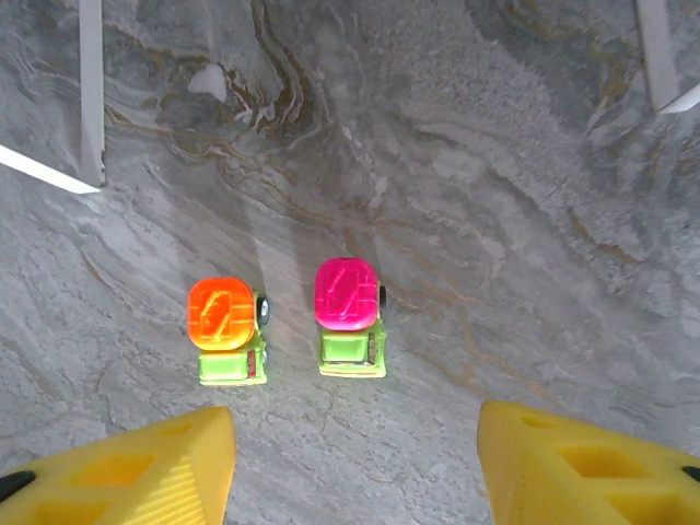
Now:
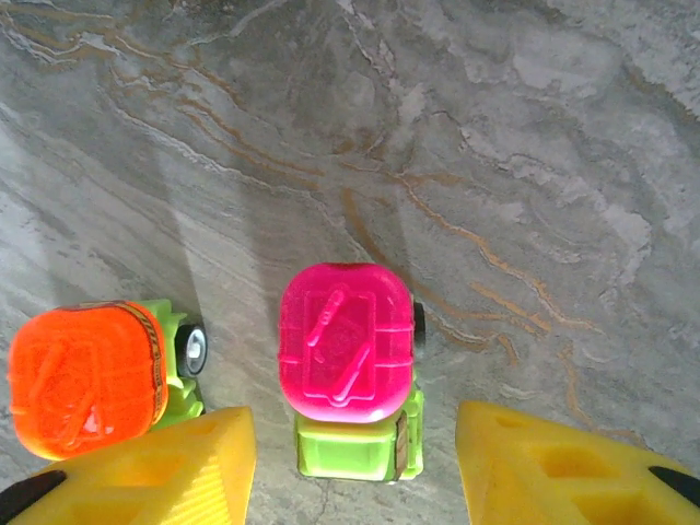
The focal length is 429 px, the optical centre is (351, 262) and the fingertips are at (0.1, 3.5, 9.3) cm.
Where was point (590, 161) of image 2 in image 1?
[473, 214]
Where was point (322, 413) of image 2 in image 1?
[334, 324]
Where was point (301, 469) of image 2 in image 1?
[322, 361]
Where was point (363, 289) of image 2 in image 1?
[353, 267]
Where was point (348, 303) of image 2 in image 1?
[346, 273]
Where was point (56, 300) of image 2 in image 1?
[184, 286]
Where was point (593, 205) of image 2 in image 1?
[475, 237]
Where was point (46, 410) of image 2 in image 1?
[206, 322]
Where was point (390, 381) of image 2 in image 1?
[365, 308]
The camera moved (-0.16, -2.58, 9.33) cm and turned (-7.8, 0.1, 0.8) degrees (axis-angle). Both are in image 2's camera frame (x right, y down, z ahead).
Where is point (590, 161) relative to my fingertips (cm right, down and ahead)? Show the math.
Match in image 1: (473, 214)
Lens distortion: small
Without the rotation = (473, 214) rotated by (7.8, -0.1, -0.8) degrees = (474, 152)
Shift in x = 474 - 590 = -116 px
Pixels from centre = 474 - 351 = 123 px
Depth = (focal length × move right - pixels from centre × move ahead) / shift = (429 × (-0.16) - 123 × 9.33) / (-116) = (-68.64 - 1147.59) / (-116) = -1216.23 / (-116) = 10.5 cm
Right of the camera = (x - centre x) × depth / focal length = (590 - 351) × 10.5 / 429 = 5.8 cm
Down from the camera = (y - centre y) × depth / focal length = (161 - 262) × 10.5 / 429 = -2.5 cm
From the fingertips = (right, down, depth) - fingertips = (5.8, -2.5, 10.5) - (0.1, 3.5, 9.3) = (5.7, -6.0, 1.2) cm
Would the fingertips close on that exact spot? no
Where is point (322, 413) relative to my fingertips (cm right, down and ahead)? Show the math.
Match in image 1: (334, 324)
Lens distortion: small
Without the rotation = (334, 324) rotated by (7.8, -0.1, -0.8) degrees = (334, 265)
Shift in y = 265 - 413 = -148 px
Pixels from centre = 265 - 262 = 3 px
Depth = (focal length × move down - pixels from centre × move ahead) / shift = (429 × (-2.58) - 3 × 9.33) / (-148) = (-1106.82 - 27.99) / (-148) = -1134.81 / (-148) = 7.7 cm
Right of the camera = (x - centre x) × depth / focal length = (322 - 351) × 7.7 / 429 = -0.5 cm
Down from the camera = (y - centre y) × depth / focal length = (413 - 262) × 7.7 / 429 = 2.7 cm
From the fingertips = (right, down, depth) - fingertips = (-0.5, 2.7, 7.7) - (0.1, 3.5, 9.3) = (-0.6, -0.8, -1.6) cm
Would the fingertips close on that exact spot? maybe
